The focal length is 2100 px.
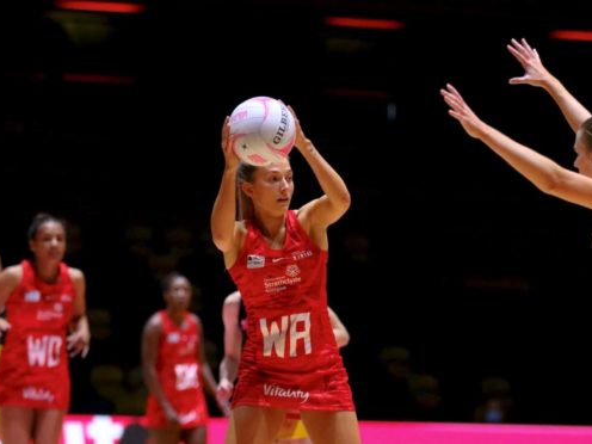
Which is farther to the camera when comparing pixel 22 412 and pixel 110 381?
pixel 110 381

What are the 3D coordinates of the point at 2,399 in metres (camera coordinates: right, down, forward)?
(-1.69, 1.02, 12.15)

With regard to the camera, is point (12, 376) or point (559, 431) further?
point (559, 431)

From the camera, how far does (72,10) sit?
2297 centimetres

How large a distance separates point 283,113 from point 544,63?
49.4ft

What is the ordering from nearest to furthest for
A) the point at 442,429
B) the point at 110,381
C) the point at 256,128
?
the point at 256,128 → the point at 442,429 → the point at 110,381

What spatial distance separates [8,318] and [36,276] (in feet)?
0.98

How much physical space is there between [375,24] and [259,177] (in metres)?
14.4

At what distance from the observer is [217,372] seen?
21.9 meters

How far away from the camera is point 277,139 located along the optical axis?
8227 millimetres

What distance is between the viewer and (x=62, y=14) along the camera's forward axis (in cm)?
2317

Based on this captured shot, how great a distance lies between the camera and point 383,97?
2455 centimetres

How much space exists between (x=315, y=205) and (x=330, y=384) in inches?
31.5

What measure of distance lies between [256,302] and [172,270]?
1371 centimetres

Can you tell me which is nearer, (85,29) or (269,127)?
(269,127)

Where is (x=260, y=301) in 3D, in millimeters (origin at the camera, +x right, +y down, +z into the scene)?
(-141, 317, 8406)

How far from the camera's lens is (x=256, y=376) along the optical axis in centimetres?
829

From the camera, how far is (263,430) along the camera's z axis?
827cm

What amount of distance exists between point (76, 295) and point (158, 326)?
377 centimetres

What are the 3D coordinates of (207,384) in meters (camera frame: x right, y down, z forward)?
(-0.72, 1.31, 16.95)

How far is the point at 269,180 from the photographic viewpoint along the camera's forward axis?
8.66 m

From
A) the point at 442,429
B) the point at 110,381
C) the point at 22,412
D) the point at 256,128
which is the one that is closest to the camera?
the point at 256,128

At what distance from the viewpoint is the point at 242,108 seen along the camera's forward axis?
844 cm
